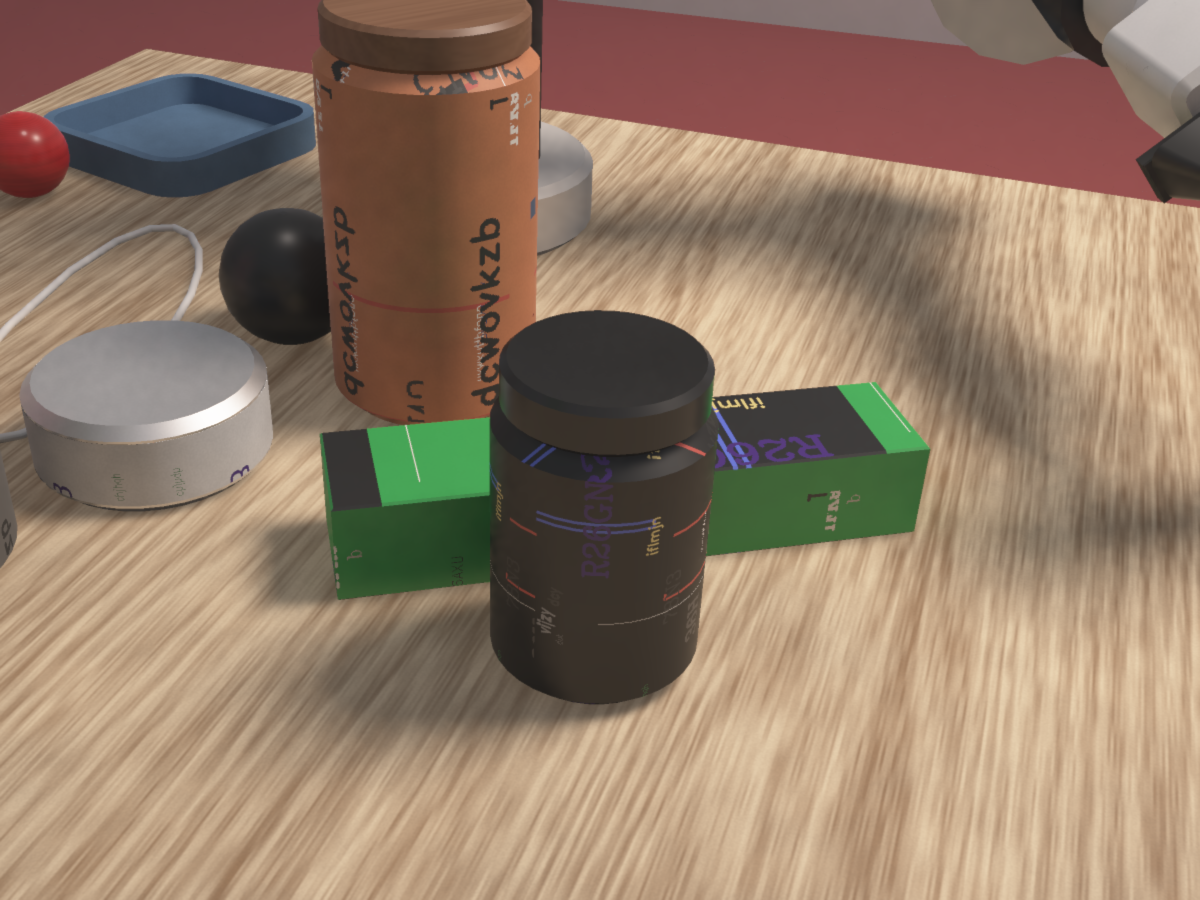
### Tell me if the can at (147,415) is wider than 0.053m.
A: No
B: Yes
B: Yes

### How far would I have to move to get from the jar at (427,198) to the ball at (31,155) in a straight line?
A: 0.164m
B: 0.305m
B: 0.305m

